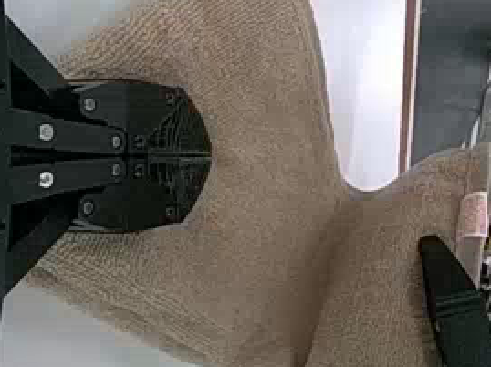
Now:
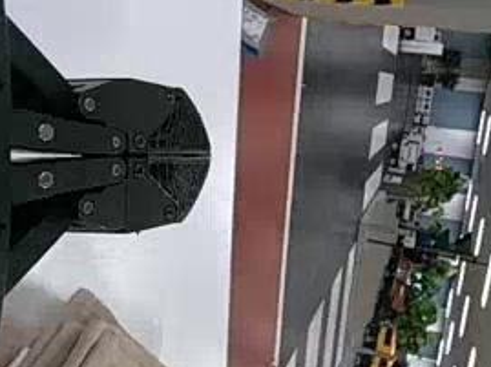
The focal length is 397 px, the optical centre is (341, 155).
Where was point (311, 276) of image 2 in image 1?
[434, 147]
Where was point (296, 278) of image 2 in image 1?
[421, 148]
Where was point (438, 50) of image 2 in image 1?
out of view
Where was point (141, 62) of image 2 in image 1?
out of view
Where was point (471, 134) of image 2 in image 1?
out of view
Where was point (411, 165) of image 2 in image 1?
out of view
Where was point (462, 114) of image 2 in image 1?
out of view
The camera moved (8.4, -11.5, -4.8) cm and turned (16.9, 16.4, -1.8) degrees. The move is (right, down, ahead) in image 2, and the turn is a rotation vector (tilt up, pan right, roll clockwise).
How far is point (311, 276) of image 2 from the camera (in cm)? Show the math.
Same point in image 1: (434, 147)
Lens distortion: small
Without the rotation = (434, 147) rotated by (-16.9, -16.4, 1.8) degrees = (318, 268)
Parallax in y = 268 - 276 = -8 px, too small to triangulate
Estimated depth ≈ 427.9 cm
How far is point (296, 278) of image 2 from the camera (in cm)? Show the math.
Same point in image 1: (421, 148)
Lens distortion: small
Without the rotation = (421, 148) rotated by (-16.9, -16.4, 1.8) degrees = (305, 269)
Parallax in x = 305 - 296 = 9 px, too small to triangulate
Estimated depth ≈ 377.8 cm
